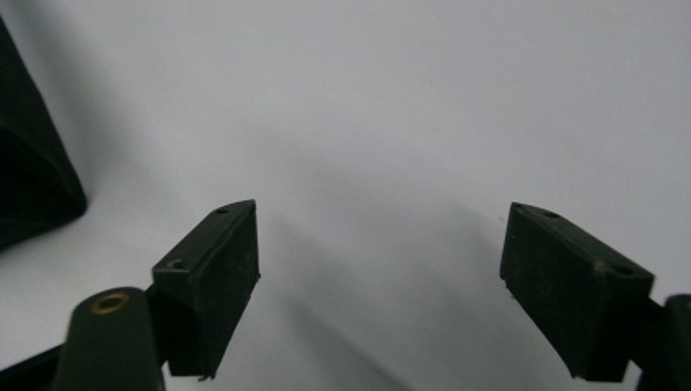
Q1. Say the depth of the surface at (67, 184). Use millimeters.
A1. 125 millimeters

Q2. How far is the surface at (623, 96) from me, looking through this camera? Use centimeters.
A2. 15 centimeters

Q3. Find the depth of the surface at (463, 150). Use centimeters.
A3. 14 centimeters

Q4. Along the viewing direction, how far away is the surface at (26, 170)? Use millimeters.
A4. 117 millimeters

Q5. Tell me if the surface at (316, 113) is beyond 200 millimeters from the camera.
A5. no

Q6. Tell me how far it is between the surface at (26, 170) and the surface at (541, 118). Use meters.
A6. 0.19 meters

